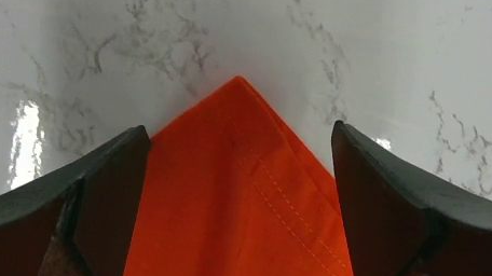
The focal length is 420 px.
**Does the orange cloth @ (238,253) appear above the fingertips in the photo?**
no

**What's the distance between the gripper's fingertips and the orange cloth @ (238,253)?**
around 2.0 in

